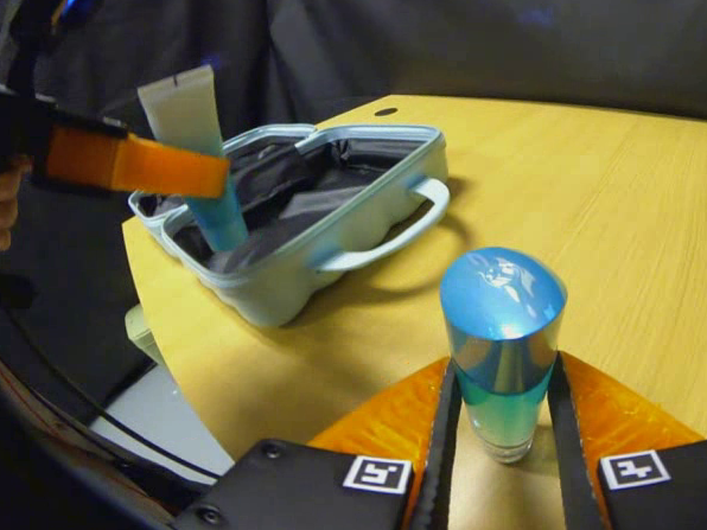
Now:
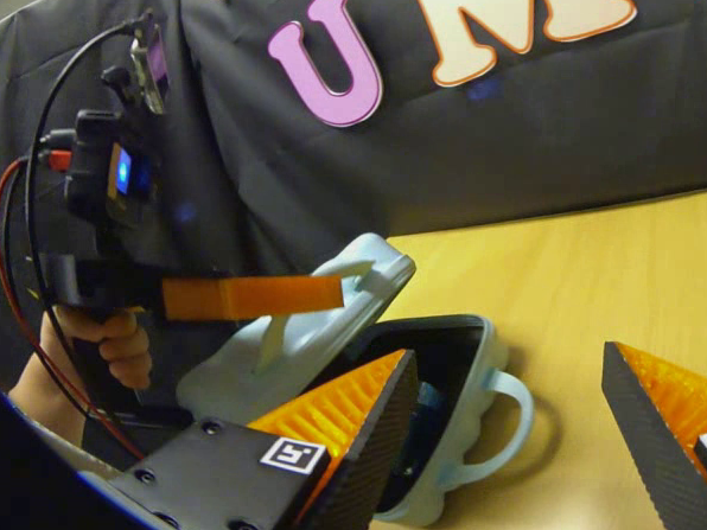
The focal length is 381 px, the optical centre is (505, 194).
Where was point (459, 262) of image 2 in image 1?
[436, 118]
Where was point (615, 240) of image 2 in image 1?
[587, 127]
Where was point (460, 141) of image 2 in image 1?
[482, 13]
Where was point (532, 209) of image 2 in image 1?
[525, 91]
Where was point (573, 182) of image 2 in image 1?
[571, 73]
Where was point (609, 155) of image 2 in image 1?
[611, 57]
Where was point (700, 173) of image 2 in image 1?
[693, 99]
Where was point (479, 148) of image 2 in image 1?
[497, 23]
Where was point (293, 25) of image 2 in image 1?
out of view
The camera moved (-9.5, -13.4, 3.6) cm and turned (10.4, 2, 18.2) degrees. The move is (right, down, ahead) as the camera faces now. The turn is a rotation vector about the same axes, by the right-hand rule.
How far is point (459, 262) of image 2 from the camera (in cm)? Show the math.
Same point in image 1: (436, 118)
Lens distortion: too large to triangulate
Depth by eye ≈ 71.4 cm
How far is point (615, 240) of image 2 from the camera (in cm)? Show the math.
Same point in image 1: (587, 127)
Lens distortion: too large to triangulate
Depth by eye ≈ 61.5 cm
